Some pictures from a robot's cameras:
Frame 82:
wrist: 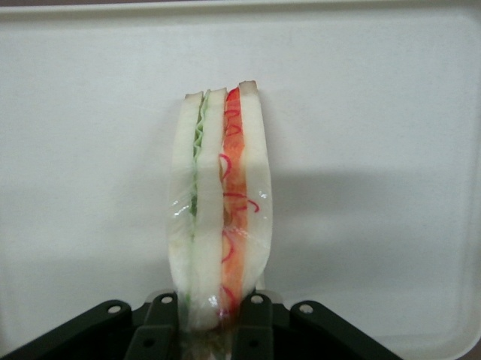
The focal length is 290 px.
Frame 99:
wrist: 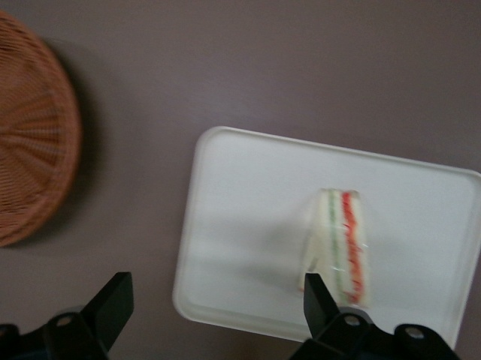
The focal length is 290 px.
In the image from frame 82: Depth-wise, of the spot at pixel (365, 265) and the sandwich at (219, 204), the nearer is the sandwich at (219, 204).
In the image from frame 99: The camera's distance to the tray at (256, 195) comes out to 38.4 centimeters.
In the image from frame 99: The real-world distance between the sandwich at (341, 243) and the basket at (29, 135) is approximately 43.2 centimeters.
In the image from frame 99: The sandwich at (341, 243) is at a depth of 37.8 centimeters.
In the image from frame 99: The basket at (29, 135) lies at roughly 38.1 centimeters from the camera.
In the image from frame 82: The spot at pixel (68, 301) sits 22.0 centimeters from the camera.
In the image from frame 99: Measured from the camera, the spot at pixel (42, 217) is 34.8 centimeters away.
